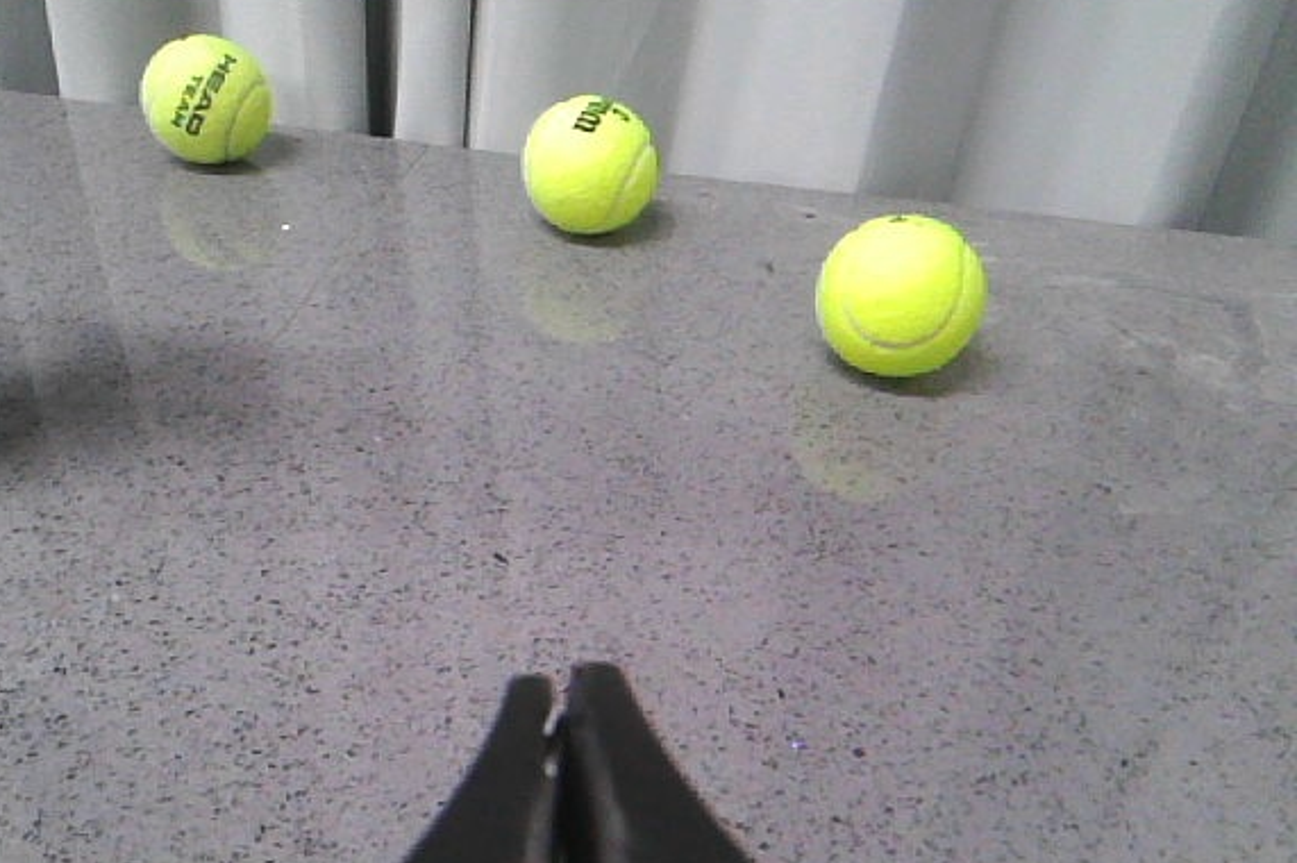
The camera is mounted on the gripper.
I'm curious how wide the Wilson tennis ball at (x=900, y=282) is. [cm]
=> 6.5
